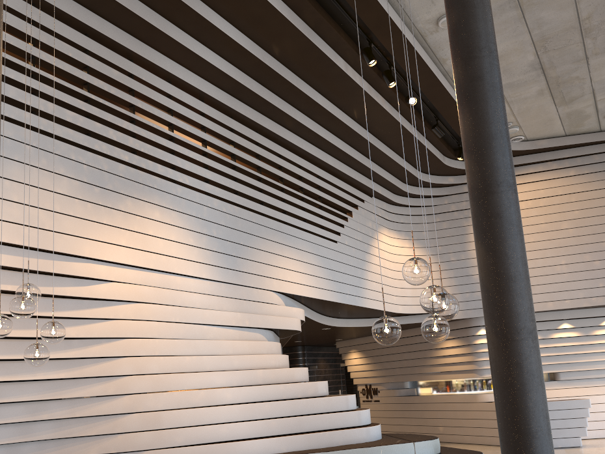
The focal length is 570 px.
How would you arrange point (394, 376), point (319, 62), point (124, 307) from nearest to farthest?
point (124, 307), point (319, 62), point (394, 376)

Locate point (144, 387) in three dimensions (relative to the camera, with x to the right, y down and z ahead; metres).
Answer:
(-1.55, 1.56, 5.48)

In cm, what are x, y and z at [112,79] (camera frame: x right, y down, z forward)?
(-200, -153, 616)

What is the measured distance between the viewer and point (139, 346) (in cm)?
557

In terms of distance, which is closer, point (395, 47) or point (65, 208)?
point (65, 208)

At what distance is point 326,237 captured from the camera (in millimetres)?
9631

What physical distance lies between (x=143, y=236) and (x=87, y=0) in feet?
7.68

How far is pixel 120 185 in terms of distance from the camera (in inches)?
228

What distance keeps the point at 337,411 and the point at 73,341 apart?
306cm

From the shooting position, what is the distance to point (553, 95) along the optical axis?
399 inches

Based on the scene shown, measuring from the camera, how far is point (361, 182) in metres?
10.9

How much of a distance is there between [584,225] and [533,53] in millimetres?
4500

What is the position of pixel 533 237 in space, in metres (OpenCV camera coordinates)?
(4.78, 0.23, 11.99)

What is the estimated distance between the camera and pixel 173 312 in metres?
6.05

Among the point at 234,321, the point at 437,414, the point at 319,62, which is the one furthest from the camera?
the point at 437,414

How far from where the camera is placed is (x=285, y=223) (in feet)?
28.2

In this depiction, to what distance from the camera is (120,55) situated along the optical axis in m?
6.30

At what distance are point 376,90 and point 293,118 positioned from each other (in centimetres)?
146

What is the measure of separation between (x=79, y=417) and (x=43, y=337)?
200 cm

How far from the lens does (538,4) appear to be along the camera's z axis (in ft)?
25.2

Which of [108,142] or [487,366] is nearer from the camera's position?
[108,142]

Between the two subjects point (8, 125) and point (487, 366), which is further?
point (487, 366)

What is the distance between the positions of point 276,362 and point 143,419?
195cm
